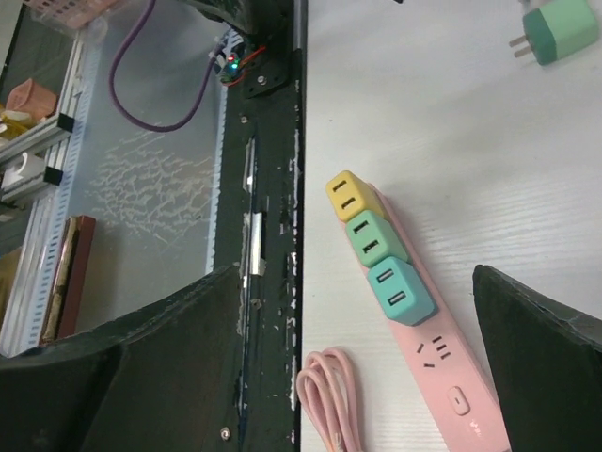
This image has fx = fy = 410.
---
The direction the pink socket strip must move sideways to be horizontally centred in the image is left.
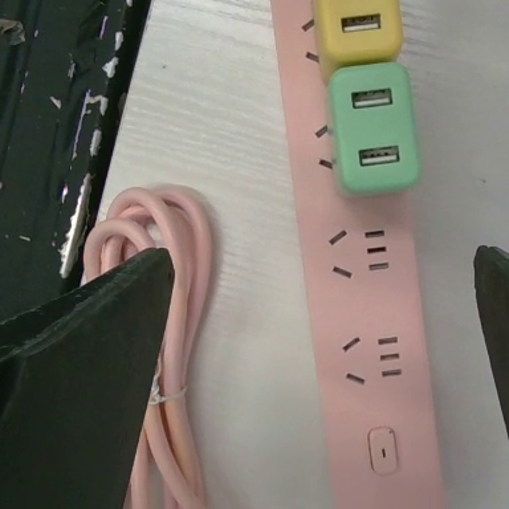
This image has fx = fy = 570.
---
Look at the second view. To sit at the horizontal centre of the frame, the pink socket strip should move left.
